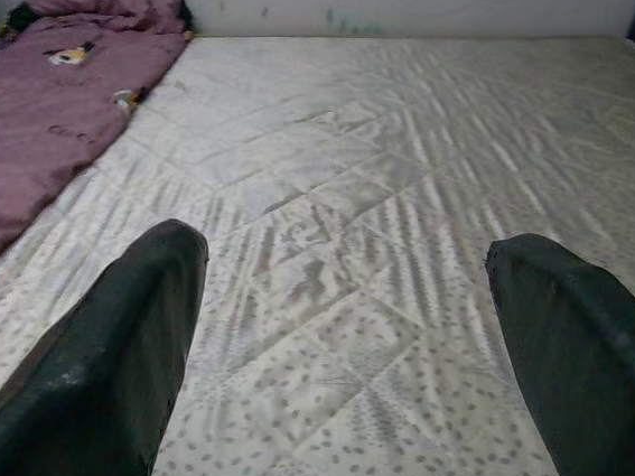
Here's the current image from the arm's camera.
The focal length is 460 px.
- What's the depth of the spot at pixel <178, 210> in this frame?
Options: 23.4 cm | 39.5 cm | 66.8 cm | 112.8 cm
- 66.8 cm
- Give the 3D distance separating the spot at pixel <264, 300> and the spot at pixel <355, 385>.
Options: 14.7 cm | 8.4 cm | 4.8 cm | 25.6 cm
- 14.7 cm
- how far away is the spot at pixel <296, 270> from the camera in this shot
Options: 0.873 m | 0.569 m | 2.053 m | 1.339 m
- 0.569 m
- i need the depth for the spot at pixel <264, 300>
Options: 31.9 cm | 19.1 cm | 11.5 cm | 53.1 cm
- 53.1 cm
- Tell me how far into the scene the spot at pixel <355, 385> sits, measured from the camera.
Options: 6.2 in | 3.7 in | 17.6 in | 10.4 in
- 17.6 in
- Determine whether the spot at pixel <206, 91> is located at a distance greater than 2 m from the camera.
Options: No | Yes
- No
